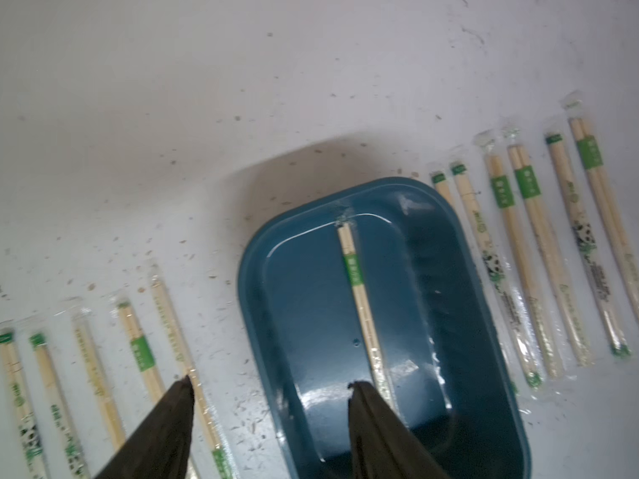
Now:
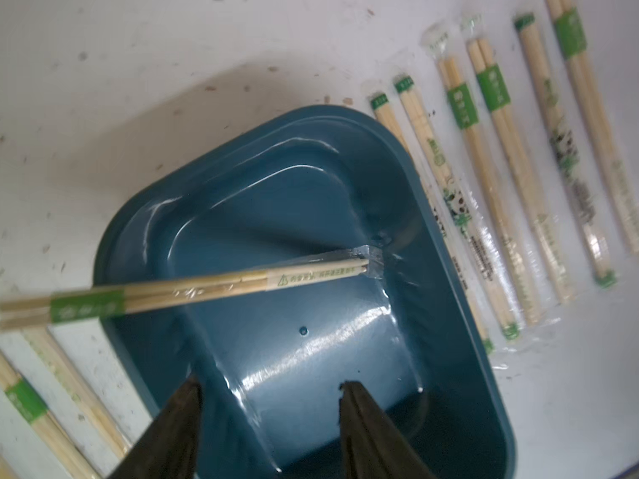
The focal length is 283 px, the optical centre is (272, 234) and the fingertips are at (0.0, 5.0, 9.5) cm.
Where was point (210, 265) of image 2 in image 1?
[294, 279]
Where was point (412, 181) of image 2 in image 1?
[460, 239]
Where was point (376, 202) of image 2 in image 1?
[431, 250]
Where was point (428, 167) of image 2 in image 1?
[472, 232]
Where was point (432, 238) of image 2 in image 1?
[471, 283]
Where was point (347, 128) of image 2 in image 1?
[413, 194]
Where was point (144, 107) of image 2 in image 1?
[270, 156]
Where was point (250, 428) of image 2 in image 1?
[304, 418]
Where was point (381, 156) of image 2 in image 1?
[436, 217]
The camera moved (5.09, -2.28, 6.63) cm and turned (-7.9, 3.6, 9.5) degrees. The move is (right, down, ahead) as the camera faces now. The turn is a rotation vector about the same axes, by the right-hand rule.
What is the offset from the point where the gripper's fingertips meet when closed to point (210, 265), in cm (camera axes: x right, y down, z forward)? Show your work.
Same point in image 1: (294, 279)
Lens distortion: small
With the camera's turn undone = (294, 279) rotated by (7.9, -3.6, -9.5) degrees = (280, 237)
Parallax in x = 280 − 210 = 70 px
Pixels from centre = 280 − 272 = 8 px
Depth = (focal length × move right − pixels from centre × move ahead) ÷ parallax = (283 × 5.09 − 8 × 6.63) ÷ 70 = (1440.47 − 53.04) ÷ 70 = 1387.43 ÷ 70 = 19.8 cm
Right of the camera ≈ -4.3 cm
Down from the camera ≈ 2.0 cm
From the fingertips = (right, down, depth) − fingertips = (-4.3, 2.0, 19.8) − (0.0, 5.0, 9.5) = (-4.3, -3.0, 10.3) cm
Would closing now pinch that exact spot? no
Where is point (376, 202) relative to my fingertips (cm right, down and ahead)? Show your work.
Same point in image 1: (431, 250)
Lens distortion: small
With the camera's turn undone = (431, 250) rotated by (7.9, -3.6, -9.5) degrees = (407, 187)
Parallax in x = 407 − 376 = 31 px
Pixels from centre = 407 − 272 = 135 px
Depth = (focal length × move right − pixels from centre × move ahead) ÷ parallax = (283 × 5.09 − 135 × 6.63) ÷ 31 = (1440.47 − 895.05) ÷ 31 = 545.42 ÷ 31 = 17.6 cm
Right of the camera = (x − centre x) × depth ÷ focal length = (376 − 272) × 17.6 ÷ 283 = 6.5 cm
Down from the camera = (y − centre y) × depth ÷ focal length = (202 − 234) × 17.6 ÷ 283 = -2.0 cm
From the fingertips = (right, down, depth) − fingertips = (6.5, -2.0, 17.6) − (0.0, 5.0, 9.5) = (6.5, -7.0, 8.1) cm
Would closing now pinch that exact spot? no
